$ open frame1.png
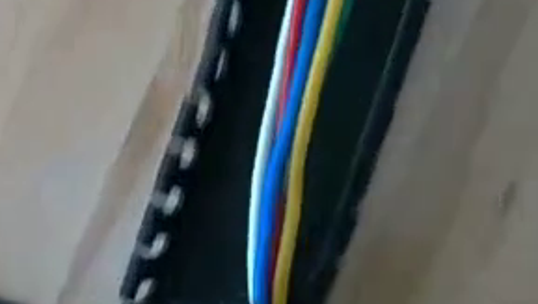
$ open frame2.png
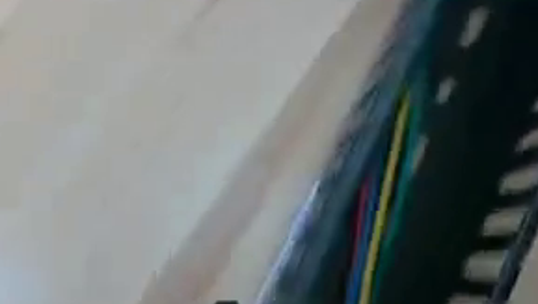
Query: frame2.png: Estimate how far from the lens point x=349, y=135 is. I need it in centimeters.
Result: 21.3cm
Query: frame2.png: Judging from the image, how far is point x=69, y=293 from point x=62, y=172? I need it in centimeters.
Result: 4.0cm
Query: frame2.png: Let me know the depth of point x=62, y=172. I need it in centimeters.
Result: 19.5cm
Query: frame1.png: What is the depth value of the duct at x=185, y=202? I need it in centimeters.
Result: 20.2cm
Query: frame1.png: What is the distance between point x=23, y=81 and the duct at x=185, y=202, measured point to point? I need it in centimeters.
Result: 7.5cm
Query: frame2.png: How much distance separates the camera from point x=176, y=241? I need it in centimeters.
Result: 19.8cm
